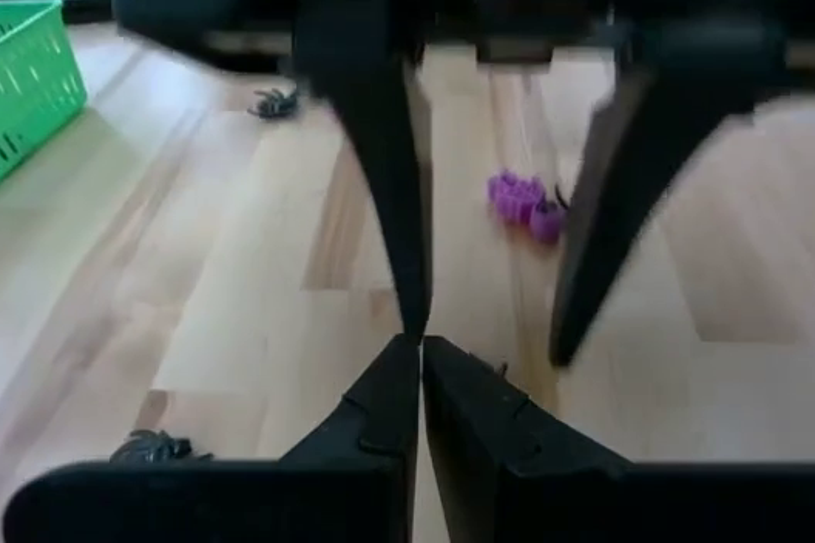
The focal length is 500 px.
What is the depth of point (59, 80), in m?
0.284
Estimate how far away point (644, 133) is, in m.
0.103
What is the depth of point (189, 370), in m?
0.169
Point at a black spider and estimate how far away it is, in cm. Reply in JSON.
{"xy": [275, 108], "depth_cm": 27.0}
